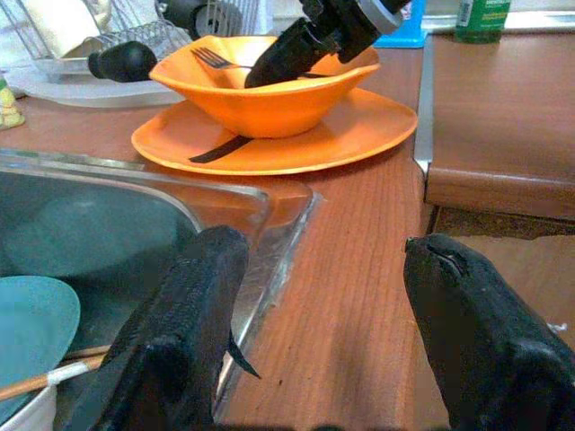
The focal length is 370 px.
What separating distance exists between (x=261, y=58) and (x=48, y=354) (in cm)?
29.7

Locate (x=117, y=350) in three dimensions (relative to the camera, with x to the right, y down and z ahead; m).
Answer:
(-0.029, 0.022, 0.060)

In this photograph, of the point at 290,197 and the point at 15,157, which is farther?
the point at 15,157

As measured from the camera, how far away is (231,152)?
0.288 metres

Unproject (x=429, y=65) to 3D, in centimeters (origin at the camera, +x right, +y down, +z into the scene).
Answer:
(19.4, -21.5, 49.6)

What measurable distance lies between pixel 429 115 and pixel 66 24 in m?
0.454

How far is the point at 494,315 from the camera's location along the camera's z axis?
0.065 m

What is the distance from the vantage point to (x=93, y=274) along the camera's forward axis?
0.350 meters

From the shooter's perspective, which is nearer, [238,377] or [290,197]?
[238,377]

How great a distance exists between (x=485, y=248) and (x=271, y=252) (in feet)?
0.752

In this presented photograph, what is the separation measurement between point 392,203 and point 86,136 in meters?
0.303

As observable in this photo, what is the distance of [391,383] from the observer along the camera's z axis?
143 millimetres

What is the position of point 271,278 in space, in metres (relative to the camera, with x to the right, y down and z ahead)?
(-0.009, 0.030, 0.181)

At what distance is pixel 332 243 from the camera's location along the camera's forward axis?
0.209 m

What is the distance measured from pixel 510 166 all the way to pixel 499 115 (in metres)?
0.101

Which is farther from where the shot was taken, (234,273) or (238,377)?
(238,377)

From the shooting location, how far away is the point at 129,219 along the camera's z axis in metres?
0.281

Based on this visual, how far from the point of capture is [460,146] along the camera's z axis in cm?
29.9

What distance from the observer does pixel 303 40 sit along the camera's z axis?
0.802 ft

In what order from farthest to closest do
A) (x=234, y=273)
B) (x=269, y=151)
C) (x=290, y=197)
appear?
(x=269, y=151)
(x=290, y=197)
(x=234, y=273)

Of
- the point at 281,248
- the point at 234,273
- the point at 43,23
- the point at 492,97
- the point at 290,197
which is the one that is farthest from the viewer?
the point at 43,23

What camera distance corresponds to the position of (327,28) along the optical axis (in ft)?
0.804

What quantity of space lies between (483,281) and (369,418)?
86mm
